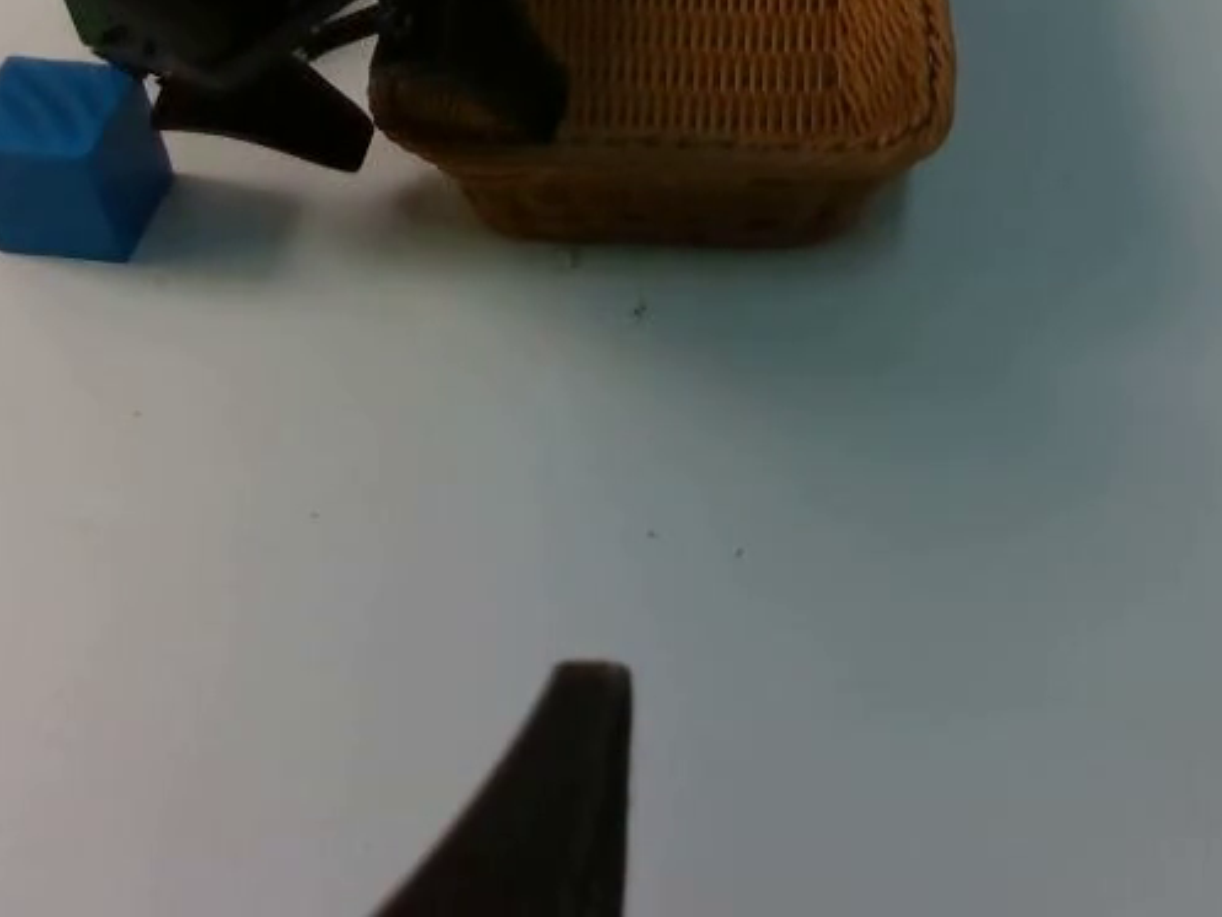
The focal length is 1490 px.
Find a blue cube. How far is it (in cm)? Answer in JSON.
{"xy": [57, 153], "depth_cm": 50.0}
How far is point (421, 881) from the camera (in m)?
0.085
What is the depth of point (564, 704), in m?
0.108
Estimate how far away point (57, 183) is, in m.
0.509
